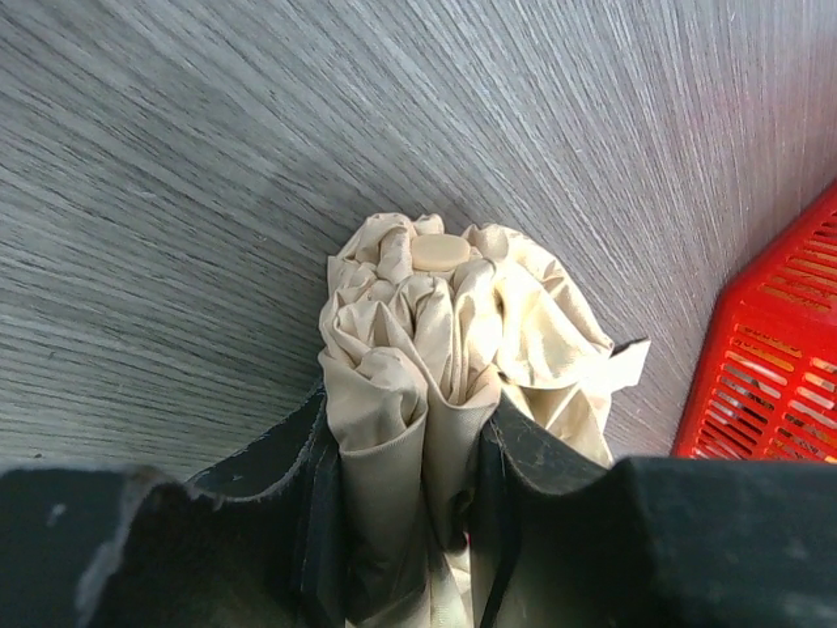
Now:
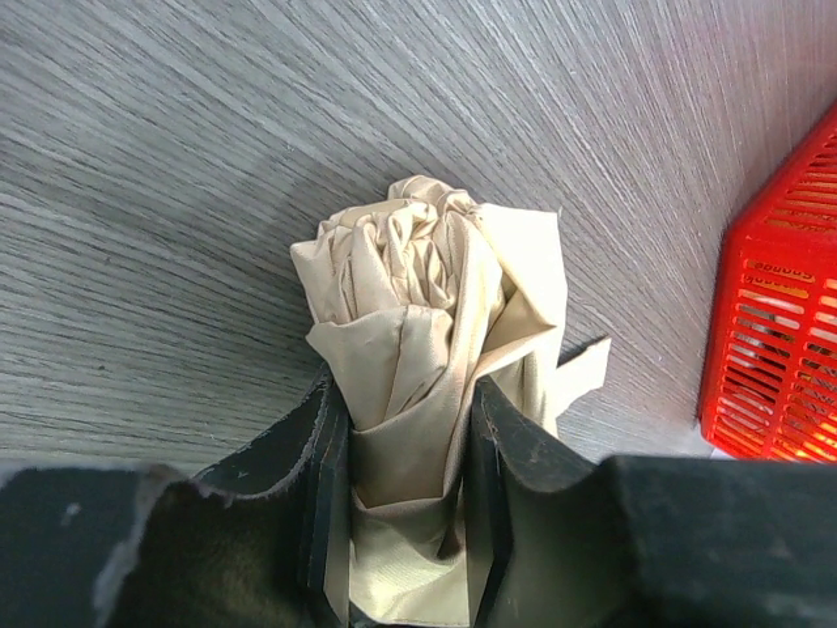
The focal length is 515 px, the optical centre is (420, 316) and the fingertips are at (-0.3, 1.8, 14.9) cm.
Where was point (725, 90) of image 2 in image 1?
[737, 160]
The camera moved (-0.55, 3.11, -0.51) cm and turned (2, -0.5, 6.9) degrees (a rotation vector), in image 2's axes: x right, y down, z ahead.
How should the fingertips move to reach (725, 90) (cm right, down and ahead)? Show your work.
Match in image 1: (737, 160)
Lens distortion: small
With the camera's turn undone = (737, 160) rotated by (-2, 0.5, -6.9) degrees = (720, 142)
Disparity in y = 142 - 90 = 52 px
Pixels from centre = 142 - 316 = -174 px
Depth = (focal length * move down - pixels from centre * move ahead) / disparity = (515 * 3.11 - (-174) * (-0.51)) / 52 = (1601.65 - 88.74) / 52 = 1512.91 / 52 = 29.1 cm
Right of the camera: about 17.5 cm
Down from the camera: about -12.9 cm
From the fingertips = (right, down, depth) - fingertips = (17.5, -12.9, 29.1) - (-0.3, 1.8, 14.9) = (17.8, -14.7, 14.2) cm
If I closed now, would that point be between the fingertips? no
